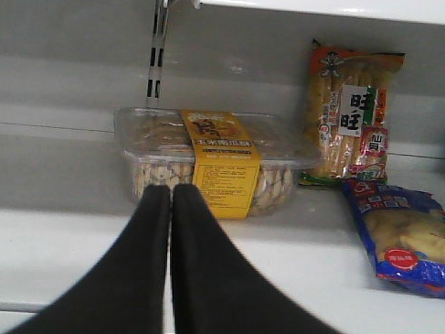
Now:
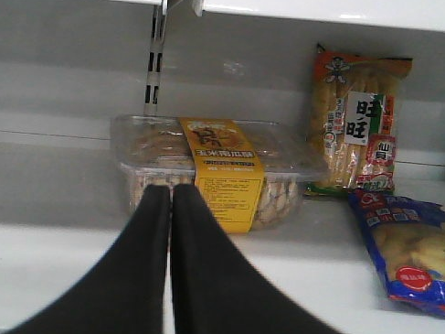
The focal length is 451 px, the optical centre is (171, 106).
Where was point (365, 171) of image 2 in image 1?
[358, 161]
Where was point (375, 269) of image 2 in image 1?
[365, 251]
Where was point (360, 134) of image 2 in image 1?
[354, 126]
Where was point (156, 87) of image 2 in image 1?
[158, 81]
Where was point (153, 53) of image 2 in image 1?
[155, 48]
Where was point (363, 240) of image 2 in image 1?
[355, 225]
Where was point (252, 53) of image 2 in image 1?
[250, 48]
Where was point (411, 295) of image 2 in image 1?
[398, 274]
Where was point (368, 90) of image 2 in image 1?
[362, 83]
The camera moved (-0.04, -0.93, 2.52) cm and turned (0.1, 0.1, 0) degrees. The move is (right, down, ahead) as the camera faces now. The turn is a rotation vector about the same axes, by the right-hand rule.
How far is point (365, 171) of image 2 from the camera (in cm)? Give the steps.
Same point in image 1: (358, 161)
Lens distortion: small
Without the rotation = (358, 161) rotated by (-0.1, -0.1, 0) degrees = (357, 162)
Parallax in y = 162 - 171 = -9 px, too small to triangulate
Depth: about 62.7 cm
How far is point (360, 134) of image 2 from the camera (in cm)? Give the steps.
Same point in image 1: (354, 126)
Lens distortion: small
Without the rotation = (354, 126) rotated by (-0.1, -0.1, 0) degrees = (353, 127)
Parallax in x = 353 - 360 = -7 px, too small to triangulate
Depth: about 62.6 cm
